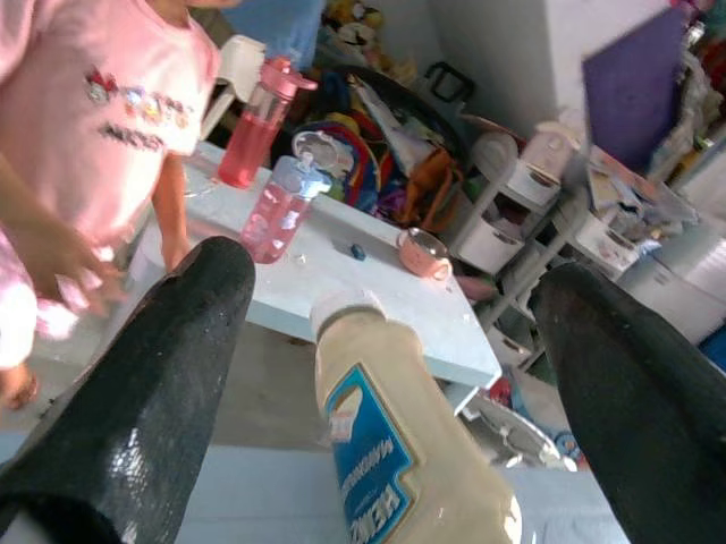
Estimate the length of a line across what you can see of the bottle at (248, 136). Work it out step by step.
Physical size ≈ 25.5 cm
Edge pixels: (221, 178), (293, 71)
Size in pixels = √((293 - 221)² + (178 - 71)²) = 129 px
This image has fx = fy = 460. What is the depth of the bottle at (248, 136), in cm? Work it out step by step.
Distance from the camera = focal length × physical size / size in pixels = 460 × 25.5 / 129 = 90.9 cm
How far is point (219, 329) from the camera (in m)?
0.08
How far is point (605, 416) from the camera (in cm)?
7.8
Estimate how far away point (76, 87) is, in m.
0.61
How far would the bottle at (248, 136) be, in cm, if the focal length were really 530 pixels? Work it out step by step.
Distance from the camera = focal length × physical size / size in pixels = 530 × 25.5 / 129 = 104.8 cm
